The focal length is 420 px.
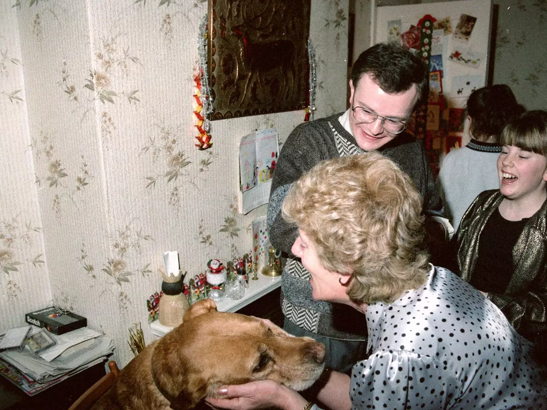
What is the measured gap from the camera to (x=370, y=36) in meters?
3.72

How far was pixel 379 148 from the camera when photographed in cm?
176

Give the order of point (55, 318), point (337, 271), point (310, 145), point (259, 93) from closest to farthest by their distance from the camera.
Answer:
1. point (337, 271)
2. point (310, 145)
3. point (55, 318)
4. point (259, 93)

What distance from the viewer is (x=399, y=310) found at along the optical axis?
106 centimetres

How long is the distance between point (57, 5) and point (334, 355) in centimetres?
178

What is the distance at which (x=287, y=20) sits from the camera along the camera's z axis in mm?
2385

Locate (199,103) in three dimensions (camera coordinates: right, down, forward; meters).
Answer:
(-0.35, -0.48, 2.00)

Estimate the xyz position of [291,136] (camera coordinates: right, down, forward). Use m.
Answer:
(0.08, -0.29, 1.73)

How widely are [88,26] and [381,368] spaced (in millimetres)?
1535

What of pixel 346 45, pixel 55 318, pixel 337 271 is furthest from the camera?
pixel 346 45

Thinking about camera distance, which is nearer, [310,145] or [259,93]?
[310,145]

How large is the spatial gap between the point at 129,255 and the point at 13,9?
3.78ft

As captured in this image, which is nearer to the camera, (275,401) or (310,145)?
(275,401)

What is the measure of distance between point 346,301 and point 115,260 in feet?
3.48

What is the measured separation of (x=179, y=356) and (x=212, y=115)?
4.05ft

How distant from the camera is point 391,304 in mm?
1103

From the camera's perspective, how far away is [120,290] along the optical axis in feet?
6.07

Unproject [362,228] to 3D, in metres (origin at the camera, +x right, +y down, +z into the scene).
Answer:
(0.22, 0.06, 1.04)

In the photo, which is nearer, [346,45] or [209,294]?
[209,294]

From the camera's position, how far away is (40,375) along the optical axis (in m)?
1.66

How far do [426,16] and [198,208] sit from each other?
267cm

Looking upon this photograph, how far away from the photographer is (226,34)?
2053 mm

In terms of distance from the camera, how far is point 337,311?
5.43 ft
